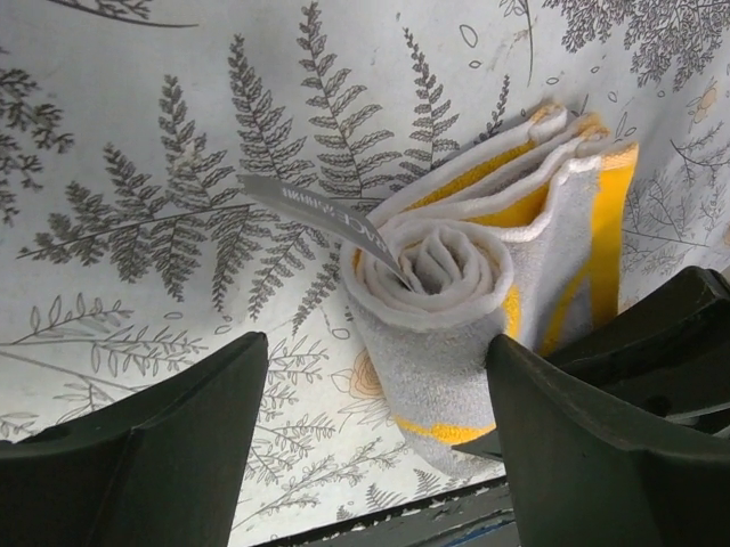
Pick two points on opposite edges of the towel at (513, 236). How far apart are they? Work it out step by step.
Physical size ≈ 12.9 cm
Edges: (384, 394), (603, 128)
Size in pixels = √((603 - 384)² + (394 - 128)²) = 345 px
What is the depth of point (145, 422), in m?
0.080
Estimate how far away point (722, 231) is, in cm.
33.0
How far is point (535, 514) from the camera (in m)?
0.101
